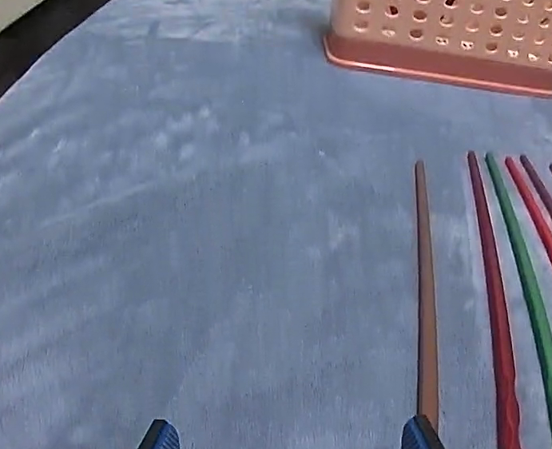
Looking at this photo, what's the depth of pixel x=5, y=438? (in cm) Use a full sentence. Pixel x=5, y=438 lies at roughly 13.7 centimetres from the camera.
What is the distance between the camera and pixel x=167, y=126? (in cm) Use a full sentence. Pixel x=167, y=126 appears at a camera distance of 26.9 centimetres.
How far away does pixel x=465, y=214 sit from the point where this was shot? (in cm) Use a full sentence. The range from the camera to pixel x=465, y=214 is 22.4 centimetres.
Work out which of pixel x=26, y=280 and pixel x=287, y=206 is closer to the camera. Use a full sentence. When pixel x=26, y=280 and pixel x=287, y=206 are compared by distance to the camera, the closer is pixel x=26, y=280.
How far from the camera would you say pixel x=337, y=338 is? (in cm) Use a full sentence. From the look of it, pixel x=337, y=338 is 17.1 centimetres from the camera.
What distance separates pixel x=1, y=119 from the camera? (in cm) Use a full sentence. The range from the camera to pixel x=1, y=119 is 28.4 centimetres.
